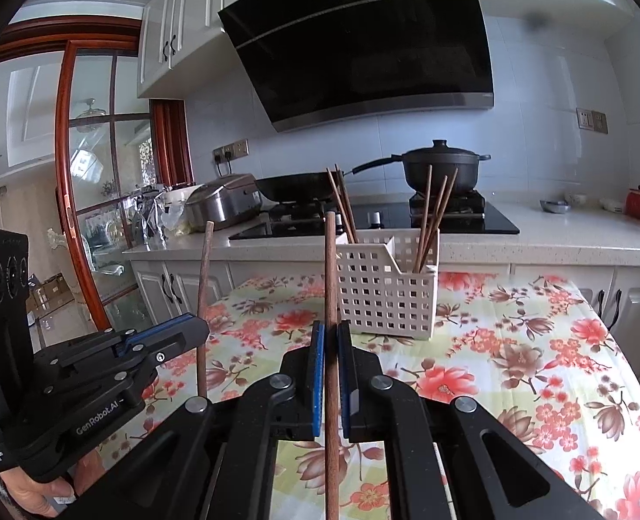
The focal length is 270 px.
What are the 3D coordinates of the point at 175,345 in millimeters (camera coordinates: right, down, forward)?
(-84, 49, 135)

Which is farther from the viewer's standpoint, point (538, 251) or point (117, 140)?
point (117, 140)

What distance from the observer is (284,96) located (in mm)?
937

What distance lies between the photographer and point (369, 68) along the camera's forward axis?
29.82 inches

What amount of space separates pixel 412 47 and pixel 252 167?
37.86 inches

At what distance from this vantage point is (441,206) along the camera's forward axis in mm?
361

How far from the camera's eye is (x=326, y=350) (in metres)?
0.116

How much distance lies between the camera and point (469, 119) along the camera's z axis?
820 mm

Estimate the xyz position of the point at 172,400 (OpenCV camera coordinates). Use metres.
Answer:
(-0.210, 0.197, 0.299)

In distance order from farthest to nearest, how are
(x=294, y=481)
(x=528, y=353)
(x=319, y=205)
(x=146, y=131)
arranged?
(x=146, y=131) → (x=319, y=205) → (x=528, y=353) → (x=294, y=481)

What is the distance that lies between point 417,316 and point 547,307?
271 millimetres

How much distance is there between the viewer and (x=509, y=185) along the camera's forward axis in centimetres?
83.4

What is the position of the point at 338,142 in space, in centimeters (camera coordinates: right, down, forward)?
(7.8, -51.0, 108.3)

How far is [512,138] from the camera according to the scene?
76.4 cm

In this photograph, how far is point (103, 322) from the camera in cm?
105.7

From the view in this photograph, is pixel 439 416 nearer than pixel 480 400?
Yes

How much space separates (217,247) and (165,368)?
43.1 cm

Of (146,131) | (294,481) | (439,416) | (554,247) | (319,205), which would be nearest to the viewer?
(439,416)

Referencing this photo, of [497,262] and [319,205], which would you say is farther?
[319,205]

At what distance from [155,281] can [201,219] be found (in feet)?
1.171

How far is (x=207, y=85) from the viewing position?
1.252 metres

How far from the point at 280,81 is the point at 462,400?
112.8cm

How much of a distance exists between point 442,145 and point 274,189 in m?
0.527
